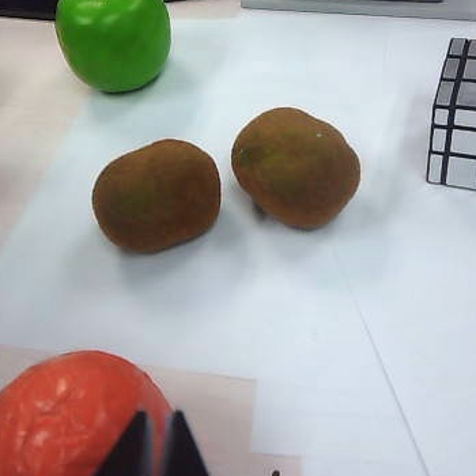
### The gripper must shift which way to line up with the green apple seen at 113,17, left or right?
left

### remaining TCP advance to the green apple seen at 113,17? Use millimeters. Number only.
337

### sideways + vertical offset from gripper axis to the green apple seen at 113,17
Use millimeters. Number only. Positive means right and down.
-65, 39

